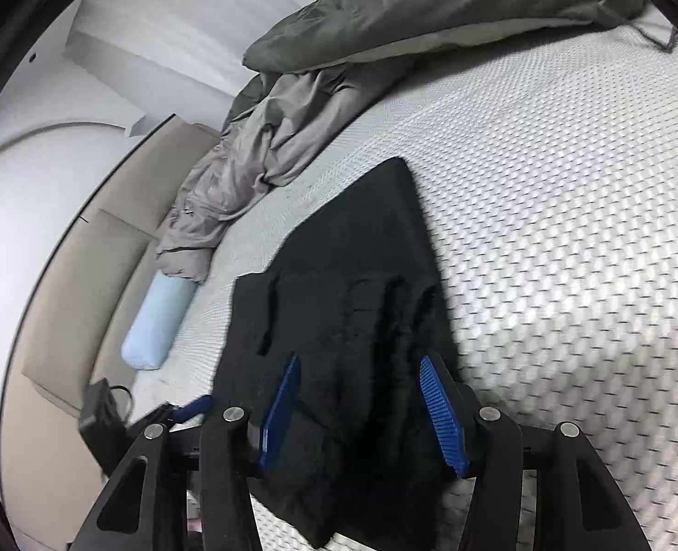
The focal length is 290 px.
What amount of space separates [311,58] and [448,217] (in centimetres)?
42.5

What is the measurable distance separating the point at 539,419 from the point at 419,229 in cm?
15.7

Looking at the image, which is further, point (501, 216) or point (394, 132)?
point (394, 132)

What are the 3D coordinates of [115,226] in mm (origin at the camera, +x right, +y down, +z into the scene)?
(-1206, -276, 1158)

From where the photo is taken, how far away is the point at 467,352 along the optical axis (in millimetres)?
138

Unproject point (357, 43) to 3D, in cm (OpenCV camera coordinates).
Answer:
(2.2, -36.1, 33.0)

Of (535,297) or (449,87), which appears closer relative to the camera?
(535,297)

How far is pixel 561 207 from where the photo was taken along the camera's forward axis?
0.129 meters

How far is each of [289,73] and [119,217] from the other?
4.280 ft

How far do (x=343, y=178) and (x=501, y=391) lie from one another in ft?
1.149

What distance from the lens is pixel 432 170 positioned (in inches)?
9.77

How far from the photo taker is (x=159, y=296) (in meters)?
0.832

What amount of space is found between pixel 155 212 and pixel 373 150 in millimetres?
1461

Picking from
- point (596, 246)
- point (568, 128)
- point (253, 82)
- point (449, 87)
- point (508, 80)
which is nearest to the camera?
point (596, 246)

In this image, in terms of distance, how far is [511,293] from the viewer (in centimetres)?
13.4

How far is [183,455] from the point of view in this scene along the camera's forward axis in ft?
0.185

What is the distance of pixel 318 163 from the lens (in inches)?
20.53

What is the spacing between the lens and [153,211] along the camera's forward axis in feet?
4.370

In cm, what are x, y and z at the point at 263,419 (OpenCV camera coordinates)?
(-2.2, 4.0, 7.1)

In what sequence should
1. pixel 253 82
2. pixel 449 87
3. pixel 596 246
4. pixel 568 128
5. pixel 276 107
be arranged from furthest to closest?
pixel 253 82 > pixel 276 107 > pixel 449 87 > pixel 568 128 > pixel 596 246

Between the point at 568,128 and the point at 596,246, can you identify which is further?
the point at 568,128

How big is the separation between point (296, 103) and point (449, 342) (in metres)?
0.527

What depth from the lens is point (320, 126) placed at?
1.661 feet
